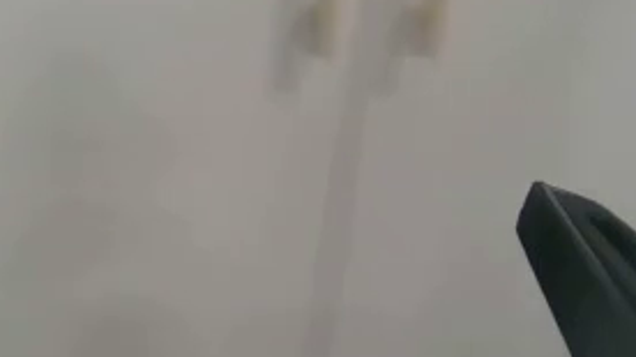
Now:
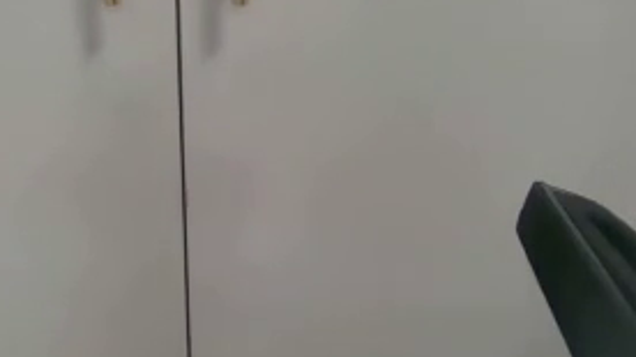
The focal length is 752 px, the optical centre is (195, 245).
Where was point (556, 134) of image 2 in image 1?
out of view
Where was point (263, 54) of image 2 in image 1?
[429, 88]
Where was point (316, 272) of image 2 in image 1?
[439, 266]
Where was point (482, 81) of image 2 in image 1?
[602, 110]
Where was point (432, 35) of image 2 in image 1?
[567, 74]
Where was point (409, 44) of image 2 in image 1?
[548, 81]
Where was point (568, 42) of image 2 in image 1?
out of view
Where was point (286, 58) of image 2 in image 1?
[447, 92]
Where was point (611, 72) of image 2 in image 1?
out of view
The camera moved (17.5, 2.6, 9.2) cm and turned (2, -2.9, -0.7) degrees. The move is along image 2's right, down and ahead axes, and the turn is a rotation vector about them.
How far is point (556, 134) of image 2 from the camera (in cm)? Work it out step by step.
Same point in image 1: out of view, so can't triangulate
Depth by eye ≈ 54.9 cm
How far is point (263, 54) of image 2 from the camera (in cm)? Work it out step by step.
Same point in image 1: (429, 88)
Lens distortion: small
Corrected for the turn = (429, 88) rotated by (-2, 2.9, 0.7) degrees = (472, 116)
Shift in x = 472 − 263 = 209 px
Pixels from centre = 472 − 195 = 277 px
Depth = (focal length × move right − pixels from centre × move ahead) ÷ shift = (752 × 17.5 − 277 × 9.2) ÷ 209 = (13160 − 2548.4) ÷ 209 = 10611.6 ÷ 209 = 50.8 cm
